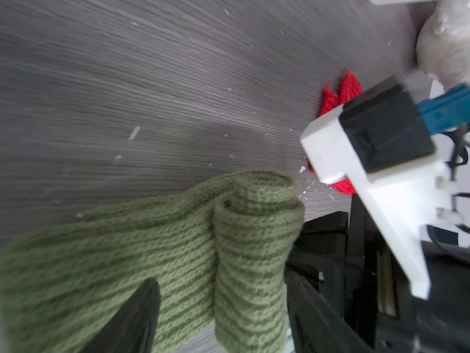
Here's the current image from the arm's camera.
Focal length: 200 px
- Along the approach direction, how far is the fabric at (210, 239) past the fingertips? Use centimetres.
- 3.6 cm
- Give the horizontal offset in the image from the fingertips to the fabric at (210, 239). Use centimetres.
- Left by 0.5 cm
